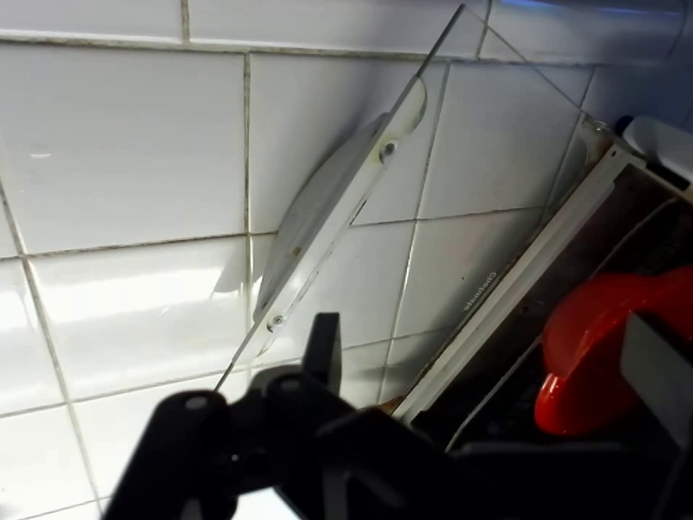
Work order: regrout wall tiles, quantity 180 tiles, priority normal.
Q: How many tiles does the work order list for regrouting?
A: 180 tiles
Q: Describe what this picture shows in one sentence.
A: A black gripper is seen in front of a white tiled wall with a clear panel and pale bracket mounted on it, beside a pale-framed, dark-interiored unit with a shiny red object in it.
Q: From the camera, how far is the surface at (187, 271) (millimetres)? Number only.
A: 318
Q: The surface at (663, 139) and the surface at (237, 128): which of them is farther from the lens?
A: surface at (663, 139)
Q: What is the distance between the camera and the surface at (593, 196) (millimetres)? Number only.
A: 353
Q: Please tell me the depth of the point at (587, 375) as seen from the camera. Measure in millimetres. Number only.
A: 324
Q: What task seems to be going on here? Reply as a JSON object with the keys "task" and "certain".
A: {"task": "unclear; a gripper is working near a tiled wall and a shiny red object", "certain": false}
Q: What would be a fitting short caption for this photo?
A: Gripper near a white tiled wall
